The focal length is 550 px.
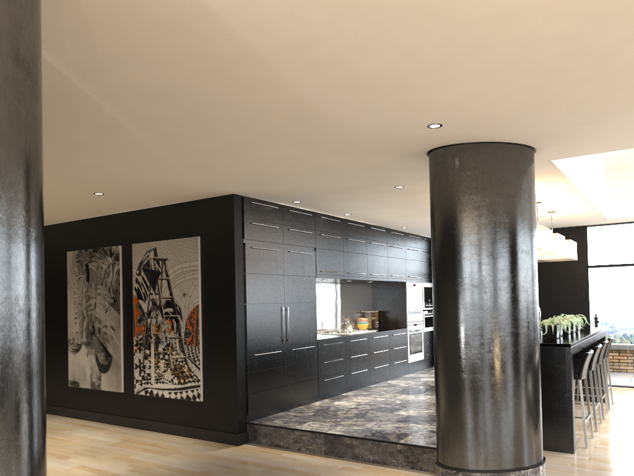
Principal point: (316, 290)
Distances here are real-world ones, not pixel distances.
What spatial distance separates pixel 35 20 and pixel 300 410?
563 cm

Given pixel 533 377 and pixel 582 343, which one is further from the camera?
pixel 582 343

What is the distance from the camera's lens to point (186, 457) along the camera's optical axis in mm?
5514

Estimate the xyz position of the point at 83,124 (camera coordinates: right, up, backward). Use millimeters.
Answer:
(-1538, 1091, -3607)

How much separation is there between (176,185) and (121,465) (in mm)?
2791

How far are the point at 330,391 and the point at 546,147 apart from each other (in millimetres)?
4295

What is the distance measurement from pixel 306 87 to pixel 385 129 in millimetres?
963

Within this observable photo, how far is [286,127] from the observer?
12.3ft

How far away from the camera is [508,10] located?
2.28 m

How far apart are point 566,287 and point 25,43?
9604 millimetres

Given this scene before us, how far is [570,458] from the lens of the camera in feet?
16.9

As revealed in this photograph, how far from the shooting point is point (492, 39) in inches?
99.9

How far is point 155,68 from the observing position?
9.09 feet

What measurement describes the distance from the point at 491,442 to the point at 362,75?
2.84 m

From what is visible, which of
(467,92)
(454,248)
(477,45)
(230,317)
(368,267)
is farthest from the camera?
(368,267)

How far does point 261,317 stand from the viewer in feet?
20.6

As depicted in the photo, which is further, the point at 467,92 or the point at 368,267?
the point at 368,267

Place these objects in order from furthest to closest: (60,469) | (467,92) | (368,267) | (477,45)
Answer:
(368,267) > (60,469) > (467,92) > (477,45)

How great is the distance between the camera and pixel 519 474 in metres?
4.19

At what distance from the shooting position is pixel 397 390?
26.0 ft

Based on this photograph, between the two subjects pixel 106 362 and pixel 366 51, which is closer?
pixel 366 51

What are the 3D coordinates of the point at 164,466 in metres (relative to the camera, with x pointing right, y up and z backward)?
(-1.46, -1.68, -5.21)

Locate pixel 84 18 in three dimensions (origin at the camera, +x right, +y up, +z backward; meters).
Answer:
(-0.97, 1.13, -2.28)
